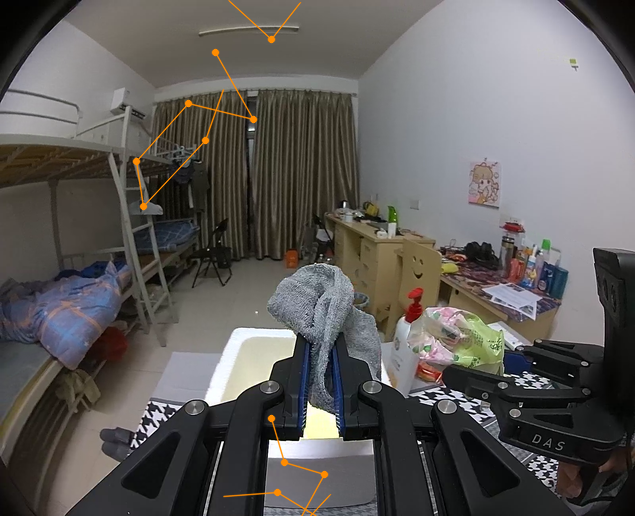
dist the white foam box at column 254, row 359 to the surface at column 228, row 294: 244 cm
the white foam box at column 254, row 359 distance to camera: 29 cm
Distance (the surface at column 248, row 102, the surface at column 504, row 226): 384 cm
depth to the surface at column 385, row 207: 287 cm
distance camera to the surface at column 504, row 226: 108 cm
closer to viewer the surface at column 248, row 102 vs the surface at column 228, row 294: The surface at column 228, row 294
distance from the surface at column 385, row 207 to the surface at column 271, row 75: 286 cm
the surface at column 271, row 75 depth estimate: 288 cm
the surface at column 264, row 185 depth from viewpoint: 346 cm
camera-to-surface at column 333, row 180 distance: 365 cm
